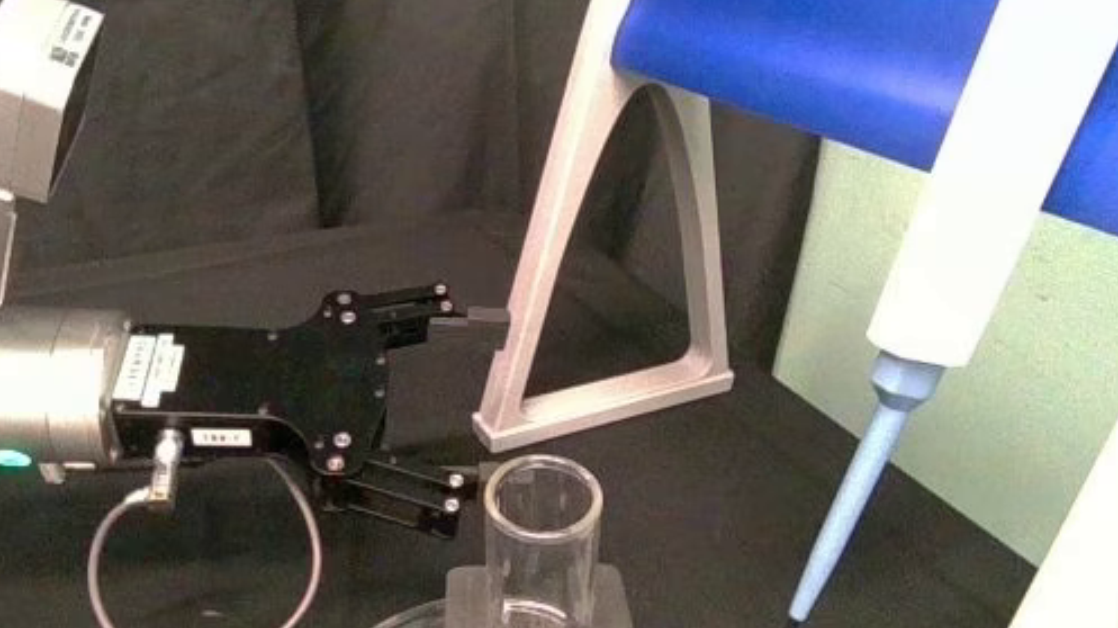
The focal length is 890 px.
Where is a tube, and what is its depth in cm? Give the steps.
Location: (541, 500)
Edge pixels: (491, 614), (592, 614)
Span in the image = 592 - 491 = 101 px
Actual span ~ 1.6 cm
Distance = focal length * actual span / span in the image = 890 * 1.6 / 101 = 14.1 cm
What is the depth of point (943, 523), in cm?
43.9
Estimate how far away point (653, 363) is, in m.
0.576
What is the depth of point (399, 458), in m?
0.316
